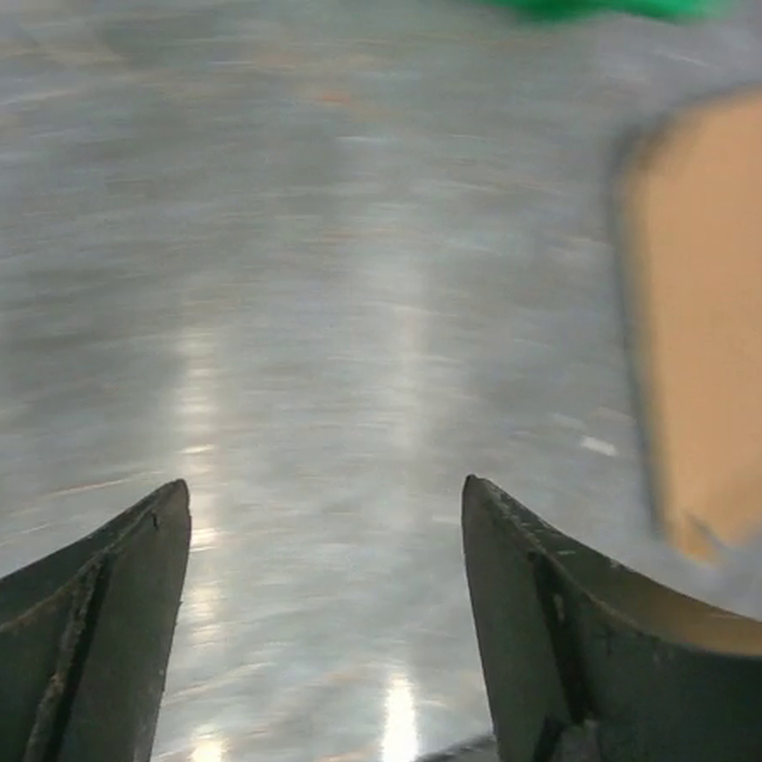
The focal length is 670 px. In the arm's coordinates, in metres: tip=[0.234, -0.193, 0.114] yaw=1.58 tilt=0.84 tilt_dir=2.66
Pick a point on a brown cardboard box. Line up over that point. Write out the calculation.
Brown cardboard box: at (745, 200)
Spot straight below the gripper: (188, 426)
Error right in the image ~ 0.310 m
Error up in the image ~ 0.100 m
Image right, in the arm's axes = (cos(yaw), sin(yaw)) = (cos(1.58), sin(1.58)) = (-0.009, 1.000)
Image up, in the arm's axes = (-sin(yaw), cos(yaw)) = (-1.000, -0.009)
Move = error right * image right + error up * image up = 0.310 * (-0.009, 1.000) + 0.100 * (-1.000, -0.009) = (-0.103, 0.309) m
Goal = tip + move = (0.234, -0.193) + (-0.103, 0.309) = (0.131, 0.116) m
Distance to move = sqrt((-0.103)**2 + 0.309**2) = 0.326 m
Lined up before the move (within 0.02 m)? 0.326 >= 0.02, so no
